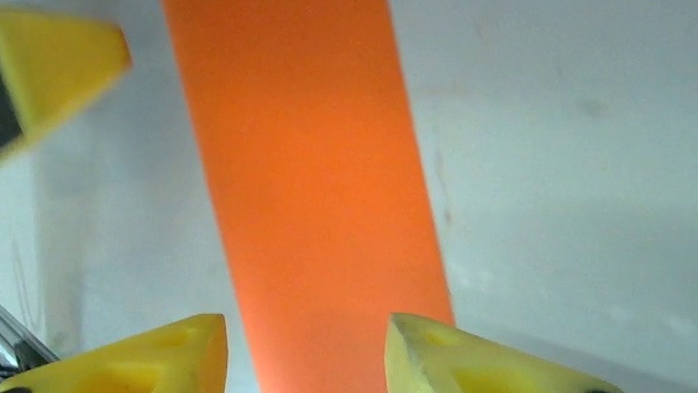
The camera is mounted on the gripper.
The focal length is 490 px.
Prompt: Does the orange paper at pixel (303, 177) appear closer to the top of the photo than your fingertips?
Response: Yes.

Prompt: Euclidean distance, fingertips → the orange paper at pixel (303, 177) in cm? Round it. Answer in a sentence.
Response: The fingertips are 8 centimetres from the orange paper at pixel (303, 177).

